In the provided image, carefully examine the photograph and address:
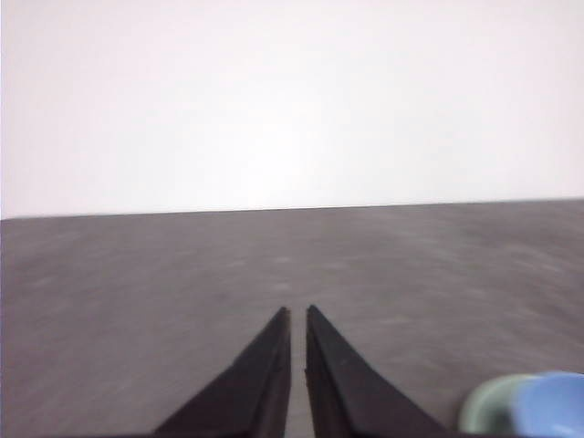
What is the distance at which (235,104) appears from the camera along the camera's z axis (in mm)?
692

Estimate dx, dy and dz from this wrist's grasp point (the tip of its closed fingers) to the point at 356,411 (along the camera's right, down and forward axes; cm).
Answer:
(0.9, 0.3, -5.2)

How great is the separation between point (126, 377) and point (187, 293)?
143 mm

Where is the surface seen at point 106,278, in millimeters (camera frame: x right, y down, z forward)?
(-243, 75, 525)

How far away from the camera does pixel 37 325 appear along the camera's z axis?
1.418ft

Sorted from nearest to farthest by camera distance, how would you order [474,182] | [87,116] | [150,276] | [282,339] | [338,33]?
[282,339] < [150,276] < [87,116] < [338,33] < [474,182]

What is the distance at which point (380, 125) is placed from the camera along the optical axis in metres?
0.774

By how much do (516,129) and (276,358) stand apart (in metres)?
0.916

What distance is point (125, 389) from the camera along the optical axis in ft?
1.189

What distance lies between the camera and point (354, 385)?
0.079m

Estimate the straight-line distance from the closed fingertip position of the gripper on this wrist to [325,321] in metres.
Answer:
0.013

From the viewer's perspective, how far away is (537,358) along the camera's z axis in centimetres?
44.3

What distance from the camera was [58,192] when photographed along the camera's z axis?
0.671 metres

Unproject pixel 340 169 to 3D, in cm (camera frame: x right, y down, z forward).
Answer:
(8.0, -9.5, 78.6)

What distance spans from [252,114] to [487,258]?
0.452 metres

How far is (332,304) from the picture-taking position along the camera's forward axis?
50.7 cm

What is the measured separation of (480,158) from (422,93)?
201 mm

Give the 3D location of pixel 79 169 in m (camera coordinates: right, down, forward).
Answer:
(-0.351, -0.080, 0.667)

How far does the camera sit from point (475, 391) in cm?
39.2

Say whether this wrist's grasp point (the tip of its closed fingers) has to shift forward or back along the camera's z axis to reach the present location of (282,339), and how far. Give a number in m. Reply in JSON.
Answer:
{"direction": "back", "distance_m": 0.023}

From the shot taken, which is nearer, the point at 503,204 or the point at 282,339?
the point at 282,339

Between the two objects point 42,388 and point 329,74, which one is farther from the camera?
point 329,74

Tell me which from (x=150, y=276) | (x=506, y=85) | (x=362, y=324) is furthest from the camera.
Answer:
(x=506, y=85)

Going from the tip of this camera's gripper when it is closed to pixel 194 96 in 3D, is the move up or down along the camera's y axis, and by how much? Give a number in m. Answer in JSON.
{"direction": "up", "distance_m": 0.229}

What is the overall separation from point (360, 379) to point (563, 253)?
0.755m

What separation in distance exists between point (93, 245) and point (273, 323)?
0.573 metres

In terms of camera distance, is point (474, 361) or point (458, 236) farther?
point (458, 236)
